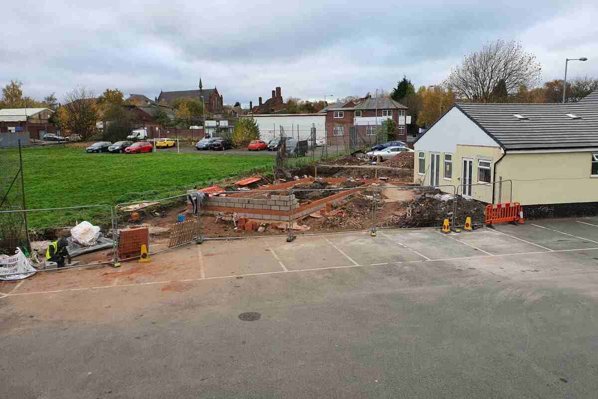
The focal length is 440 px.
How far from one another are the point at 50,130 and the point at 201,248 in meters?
79.0

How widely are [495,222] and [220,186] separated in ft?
43.0

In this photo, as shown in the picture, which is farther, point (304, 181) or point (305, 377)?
point (304, 181)

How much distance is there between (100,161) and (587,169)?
35.4m

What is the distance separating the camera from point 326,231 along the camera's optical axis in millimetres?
15695

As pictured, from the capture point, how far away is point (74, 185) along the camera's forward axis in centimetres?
2412

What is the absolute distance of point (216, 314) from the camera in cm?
848

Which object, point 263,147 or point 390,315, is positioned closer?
point 390,315

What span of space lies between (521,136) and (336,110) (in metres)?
53.3

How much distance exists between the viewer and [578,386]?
5.88 meters

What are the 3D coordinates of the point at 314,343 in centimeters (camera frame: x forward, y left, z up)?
(720, -25, -236)

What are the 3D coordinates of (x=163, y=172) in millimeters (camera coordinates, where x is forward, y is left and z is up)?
(30422, 9401, 1846)

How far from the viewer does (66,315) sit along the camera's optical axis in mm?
8508

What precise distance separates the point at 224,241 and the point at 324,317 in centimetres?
673

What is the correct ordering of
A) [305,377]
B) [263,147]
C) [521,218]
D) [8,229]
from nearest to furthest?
1. [305,377]
2. [8,229]
3. [521,218]
4. [263,147]

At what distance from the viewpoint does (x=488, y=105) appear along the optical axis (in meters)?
21.7

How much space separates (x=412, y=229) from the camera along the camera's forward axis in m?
16.0

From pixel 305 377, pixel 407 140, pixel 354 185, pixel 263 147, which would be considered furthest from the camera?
pixel 407 140

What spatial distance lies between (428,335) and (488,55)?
158 ft

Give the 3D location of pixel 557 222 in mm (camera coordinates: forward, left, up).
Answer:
(17547, -10318, -905)

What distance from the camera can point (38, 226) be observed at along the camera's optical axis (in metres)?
15.2

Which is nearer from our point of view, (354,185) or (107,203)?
(107,203)

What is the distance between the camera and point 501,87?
4809 centimetres
